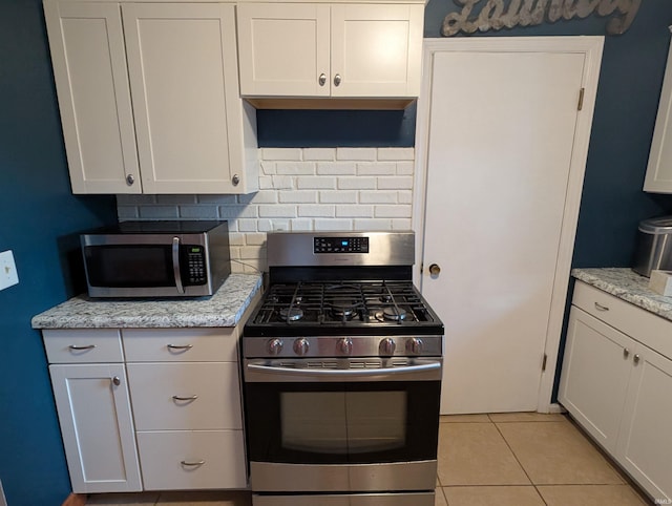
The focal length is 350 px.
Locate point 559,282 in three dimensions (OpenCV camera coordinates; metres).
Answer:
(1.31, 0.18, 2.07)

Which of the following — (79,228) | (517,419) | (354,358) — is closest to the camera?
(354,358)

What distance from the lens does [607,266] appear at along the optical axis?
2.05 meters

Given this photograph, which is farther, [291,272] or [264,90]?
[291,272]

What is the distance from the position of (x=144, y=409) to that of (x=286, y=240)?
96 cm

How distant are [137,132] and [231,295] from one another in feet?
2.67

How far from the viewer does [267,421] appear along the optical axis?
141 cm

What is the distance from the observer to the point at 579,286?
2021 millimetres

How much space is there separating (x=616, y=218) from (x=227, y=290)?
7.05 feet

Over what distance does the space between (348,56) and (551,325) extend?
1.89 m

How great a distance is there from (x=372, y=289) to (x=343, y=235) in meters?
0.31

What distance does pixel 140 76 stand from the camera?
1.48 m

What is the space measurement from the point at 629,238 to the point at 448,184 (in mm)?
1090

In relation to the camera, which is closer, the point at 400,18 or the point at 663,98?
the point at 400,18

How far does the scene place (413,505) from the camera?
4.88ft

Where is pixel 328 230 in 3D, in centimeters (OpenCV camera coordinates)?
(-4, -12, 195)

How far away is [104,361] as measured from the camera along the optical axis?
55.6 inches

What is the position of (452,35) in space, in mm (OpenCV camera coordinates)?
(585, -1099, 1784)

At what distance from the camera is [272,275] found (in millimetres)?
1862

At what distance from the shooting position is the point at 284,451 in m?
1.45

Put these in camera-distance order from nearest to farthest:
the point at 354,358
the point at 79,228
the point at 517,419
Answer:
the point at 354,358, the point at 79,228, the point at 517,419

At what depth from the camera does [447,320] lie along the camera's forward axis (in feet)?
6.96

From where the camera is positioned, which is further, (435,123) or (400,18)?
(435,123)
